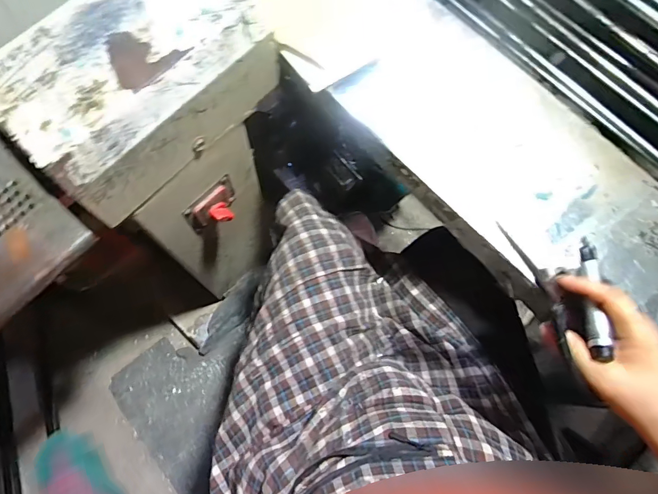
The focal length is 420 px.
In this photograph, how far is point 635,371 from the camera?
0.355 meters

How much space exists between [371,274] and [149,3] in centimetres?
44.0

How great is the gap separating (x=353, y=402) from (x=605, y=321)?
0.277 meters

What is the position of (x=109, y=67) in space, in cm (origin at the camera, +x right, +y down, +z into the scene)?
(-23.4, -19.1, 43.6)

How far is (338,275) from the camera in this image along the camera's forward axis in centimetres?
57.8

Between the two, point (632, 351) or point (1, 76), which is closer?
point (632, 351)

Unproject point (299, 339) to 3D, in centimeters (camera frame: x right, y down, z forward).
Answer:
(-3.9, 12.0, 54.5)

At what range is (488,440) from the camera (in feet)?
1.485

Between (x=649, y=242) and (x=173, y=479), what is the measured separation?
104.9cm

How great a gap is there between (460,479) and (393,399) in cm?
11.1

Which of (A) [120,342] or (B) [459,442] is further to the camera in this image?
(A) [120,342]

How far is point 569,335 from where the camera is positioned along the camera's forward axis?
0.375m

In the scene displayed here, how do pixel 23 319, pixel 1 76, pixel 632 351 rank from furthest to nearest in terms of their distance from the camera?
pixel 23 319 → pixel 1 76 → pixel 632 351

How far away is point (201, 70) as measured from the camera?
461 mm

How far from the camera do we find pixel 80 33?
1.469ft

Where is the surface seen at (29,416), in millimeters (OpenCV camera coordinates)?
(-731, 413, 993)

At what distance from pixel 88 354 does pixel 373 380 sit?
0.904m

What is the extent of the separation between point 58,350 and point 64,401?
0.421 feet

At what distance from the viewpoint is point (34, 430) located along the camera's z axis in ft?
3.256

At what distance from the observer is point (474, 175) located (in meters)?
0.630

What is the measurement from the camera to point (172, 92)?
0.445 meters

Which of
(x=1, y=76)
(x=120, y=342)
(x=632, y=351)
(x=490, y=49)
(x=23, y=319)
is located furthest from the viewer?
(x=120, y=342)

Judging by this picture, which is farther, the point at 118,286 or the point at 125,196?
the point at 118,286
